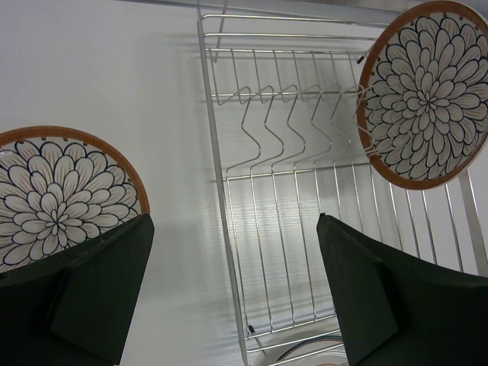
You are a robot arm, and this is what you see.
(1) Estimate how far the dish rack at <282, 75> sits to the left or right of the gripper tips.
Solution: Right by 6.1 centimeters.
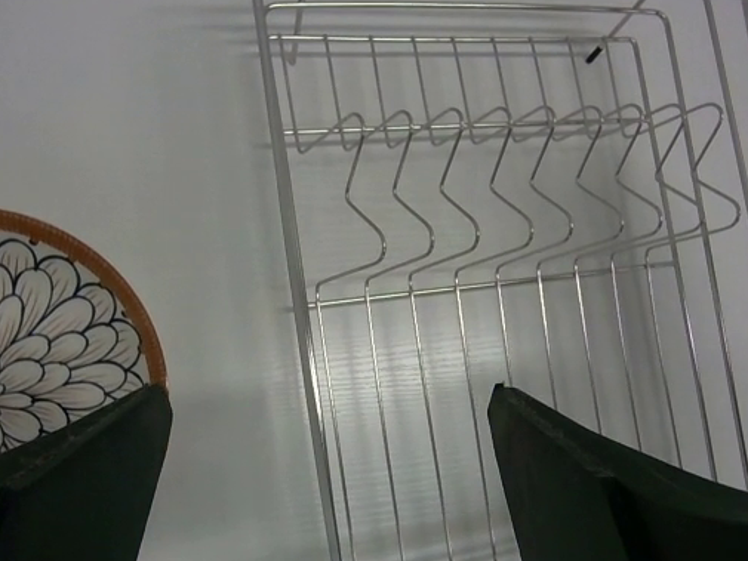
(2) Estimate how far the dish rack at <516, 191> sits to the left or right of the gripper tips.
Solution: Right by 12.7 centimeters.
